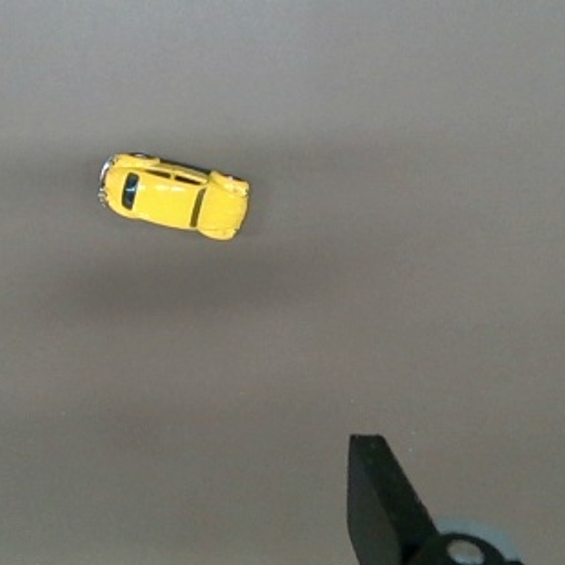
Input: What's the physical length of the yellow beetle car, in cm?
Output: approx. 11.0 centimeters
Input: The yellow beetle car width, in cm?
Output: approx. 4.6 centimeters
Input: How far is the yellow beetle car from me, looking through this camera, in cm?
Output: approx. 49.8 centimeters
